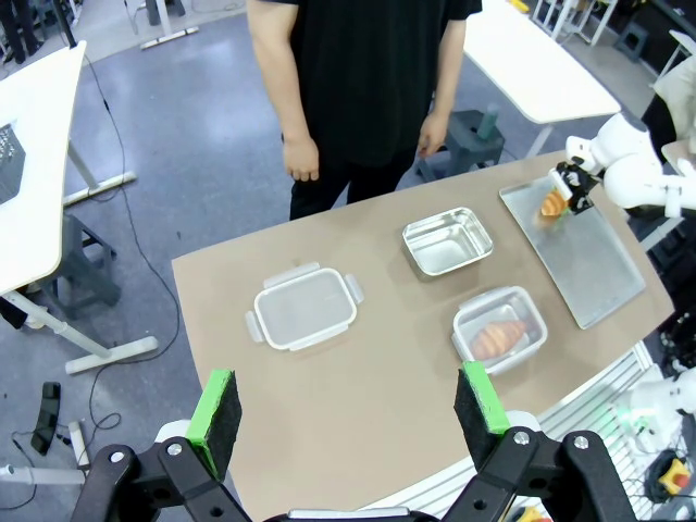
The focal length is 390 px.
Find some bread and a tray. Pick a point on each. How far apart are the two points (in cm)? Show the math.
Bread: pixel (498, 337), depth: about 74.4 cm
Tray: pixel (446, 241), depth: about 88.3 cm
Gap in the image plane: about 21.3 cm
Depth gap = 88.3 - 74.4 = 13.9 cm
Distance = sqrt(gap in the image plane^2 + depth gap^2) = sqrt(21.3^2 + 13.9^2) = 25.4 cm
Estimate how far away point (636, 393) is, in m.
0.759
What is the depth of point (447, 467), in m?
0.662
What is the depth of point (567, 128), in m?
2.464
